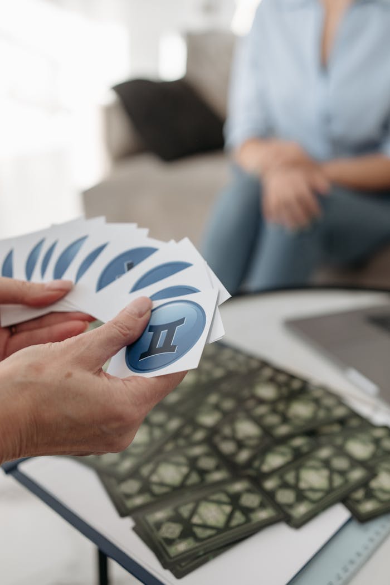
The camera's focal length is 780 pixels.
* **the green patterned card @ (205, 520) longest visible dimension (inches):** 4
